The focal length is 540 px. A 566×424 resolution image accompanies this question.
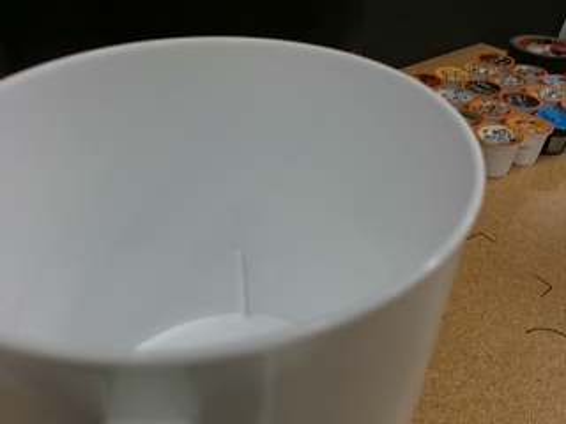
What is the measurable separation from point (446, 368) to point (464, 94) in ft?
1.332

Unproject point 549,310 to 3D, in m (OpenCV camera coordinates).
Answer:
(0.201, 0.077, 0.426)

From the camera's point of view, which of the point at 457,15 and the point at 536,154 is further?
the point at 457,15

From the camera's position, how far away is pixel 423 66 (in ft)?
2.775

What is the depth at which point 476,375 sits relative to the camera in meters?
0.375

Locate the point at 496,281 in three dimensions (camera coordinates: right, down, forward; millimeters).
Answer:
(170, 59, 455)

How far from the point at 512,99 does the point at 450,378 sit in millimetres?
421

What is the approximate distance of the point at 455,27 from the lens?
0.863 metres

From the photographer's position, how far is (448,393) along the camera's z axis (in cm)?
36.3

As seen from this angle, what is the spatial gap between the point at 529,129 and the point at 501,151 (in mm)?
59

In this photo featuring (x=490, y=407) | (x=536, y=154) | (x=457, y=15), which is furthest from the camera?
(x=457, y=15)

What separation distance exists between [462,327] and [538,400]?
0.072 m

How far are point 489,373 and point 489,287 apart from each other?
9.1 centimetres

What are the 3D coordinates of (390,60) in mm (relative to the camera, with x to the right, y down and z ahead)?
(145, -223, 805)

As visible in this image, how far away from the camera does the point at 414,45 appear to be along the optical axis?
82.3cm

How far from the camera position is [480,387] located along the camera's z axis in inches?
14.45

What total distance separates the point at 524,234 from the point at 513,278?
69mm

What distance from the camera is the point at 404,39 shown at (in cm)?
80.2

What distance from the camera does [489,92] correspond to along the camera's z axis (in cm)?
68.0

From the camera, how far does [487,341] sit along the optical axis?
400 mm

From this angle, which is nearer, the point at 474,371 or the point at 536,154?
the point at 474,371

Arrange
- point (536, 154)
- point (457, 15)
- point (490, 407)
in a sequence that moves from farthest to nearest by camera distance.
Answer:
point (457, 15) → point (536, 154) → point (490, 407)
